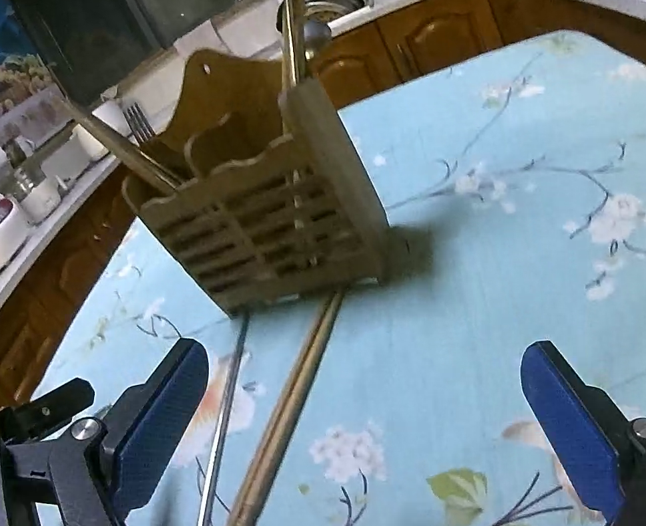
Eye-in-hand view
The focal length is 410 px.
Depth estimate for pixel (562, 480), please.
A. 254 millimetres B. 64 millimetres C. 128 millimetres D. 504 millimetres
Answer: C
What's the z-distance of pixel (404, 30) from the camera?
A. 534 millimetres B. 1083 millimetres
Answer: B
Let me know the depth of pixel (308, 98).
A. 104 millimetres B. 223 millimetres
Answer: B
